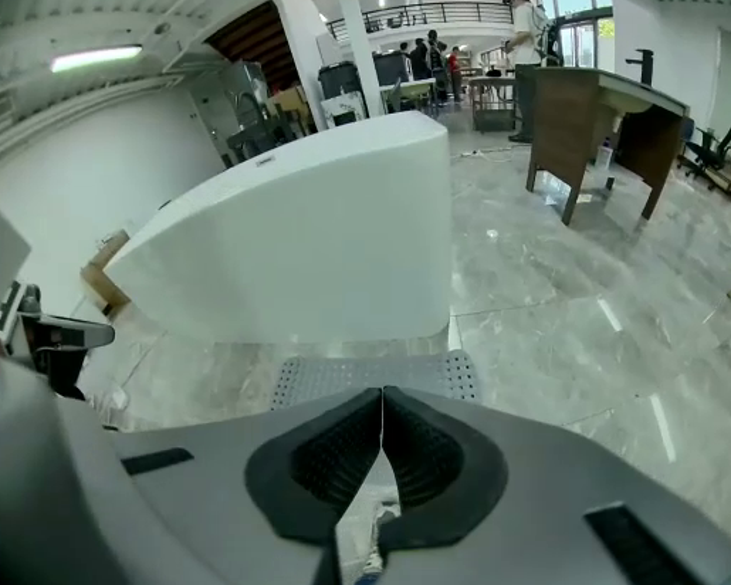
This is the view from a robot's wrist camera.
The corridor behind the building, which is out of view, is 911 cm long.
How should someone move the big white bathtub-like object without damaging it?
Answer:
Lift it with help, don't drag it
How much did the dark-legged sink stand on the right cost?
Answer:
Can't tell from the photo
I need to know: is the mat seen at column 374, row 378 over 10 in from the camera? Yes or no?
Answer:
Yes
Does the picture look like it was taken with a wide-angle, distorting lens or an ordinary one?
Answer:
A wide-angle, distorting lens
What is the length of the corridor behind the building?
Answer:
The corridor behind the building is 911 cm long.
